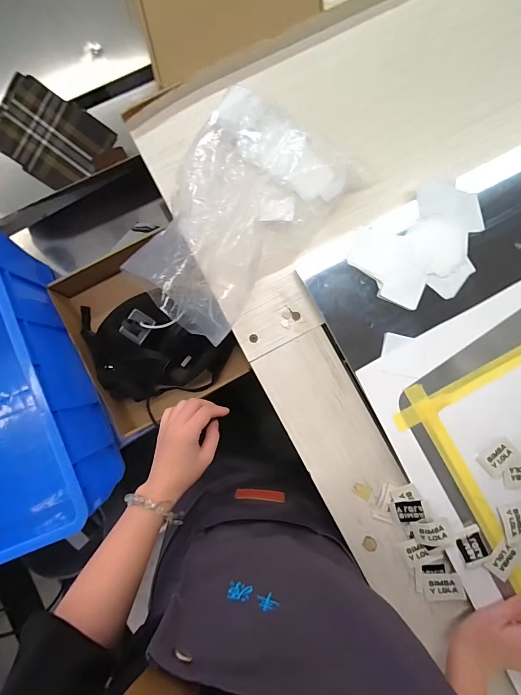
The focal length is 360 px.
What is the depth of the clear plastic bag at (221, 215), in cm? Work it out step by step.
Edge pixels: (296, 123), (167, 315)
True size ≈ 30.3 cm
Size in pixels = √((296 - 167)² + (315 - 123)²) = 231 px
Distance = focal length × true size / size in pixels = 360 × 30.3 / 231 = 47.2 cm
